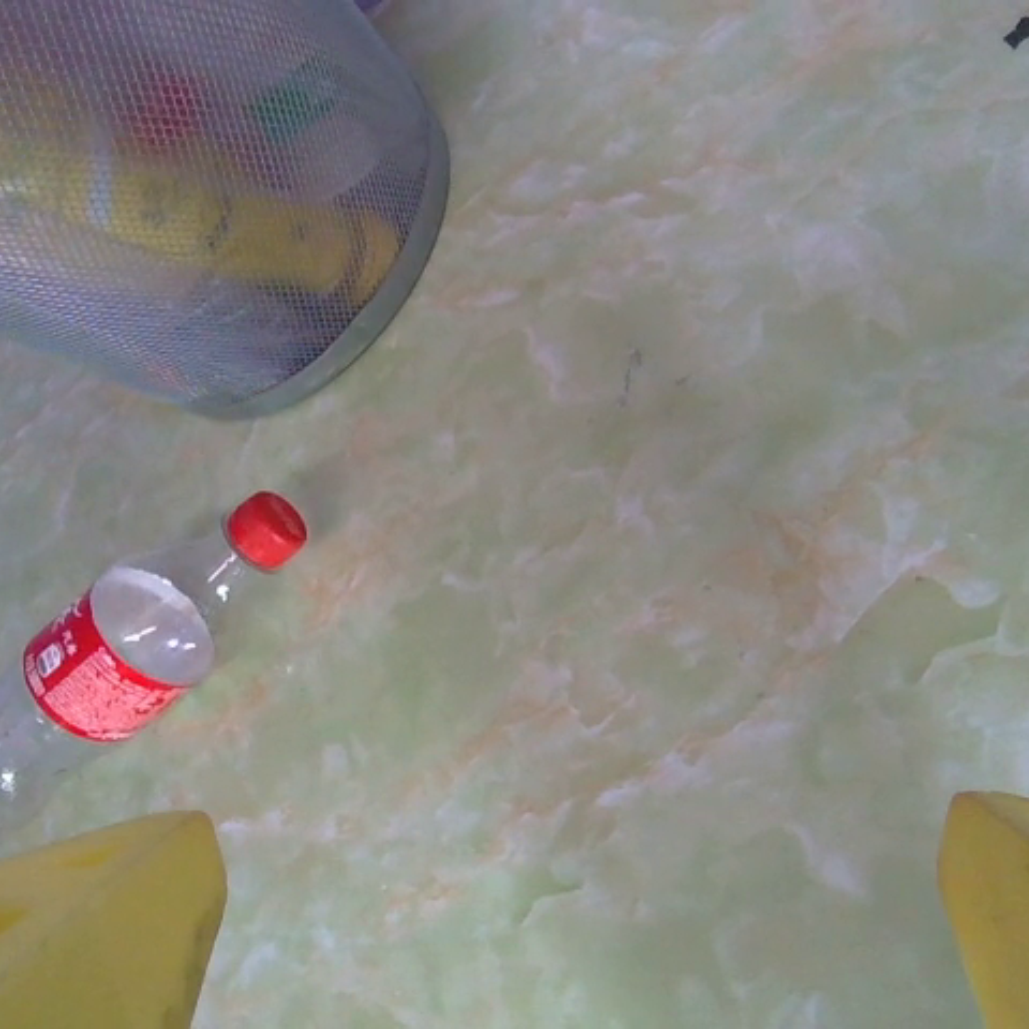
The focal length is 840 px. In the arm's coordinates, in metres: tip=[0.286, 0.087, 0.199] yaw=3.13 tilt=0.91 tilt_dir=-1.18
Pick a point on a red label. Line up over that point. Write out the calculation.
Red label: at (67, 684)
Where the gripper would land: (862, 837)
Error right in the image: about -0.299 m
Error up in the image: about 0.067 m
Image right, in the arm's axes = (cos(yaw), sin(yaw)) = (cos(3.13), sin(3.13)) = (-1.000, 0.012)
Image up, in the arm's axes = (-sin(yaw), cos(yaw)) = (-0.012, -1.000)
Move = error right * image right + error up * image up = -0.299 * (-1.000, 0.012) + 0.067 * (-0.012, -1.000) = (0.298, -0.071) m
New position = tip + move = (0.286, 0.087) + (0.298, -0.071) = (0.584, 0.016) m
Length of the move = sqrt(0.298^2 + (-0.071)^2) = 0.306 m
Lined up already (within 0.02 m)? 0.306 >= 0.02, so no
